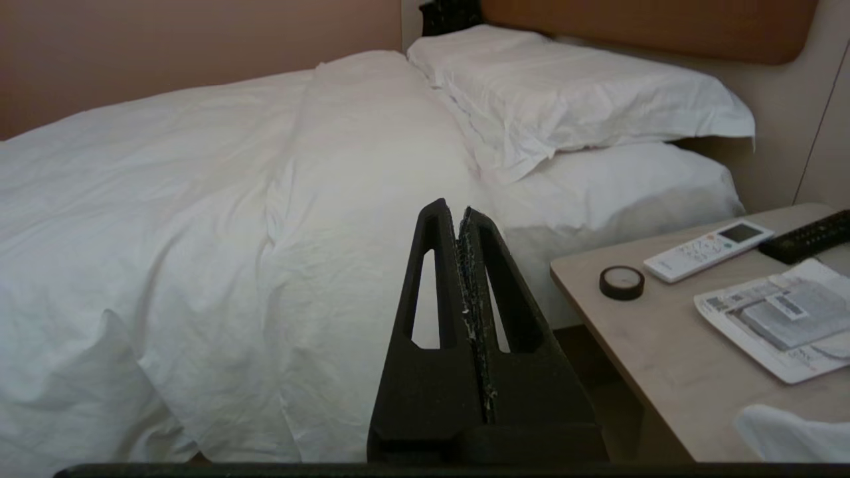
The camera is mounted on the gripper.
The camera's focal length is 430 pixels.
**Compute the depth of the black remote at x=806, y=236 in camera coordinates. A rough figure will do.**
60 centimetres

**Between the white remote at x=708, y=249 and the printed sheet, what's closest to the camera?**
the printed sheet

**Can the hand, opened 10 centimetres, get around the black tape roll? Yes or no?**
yes

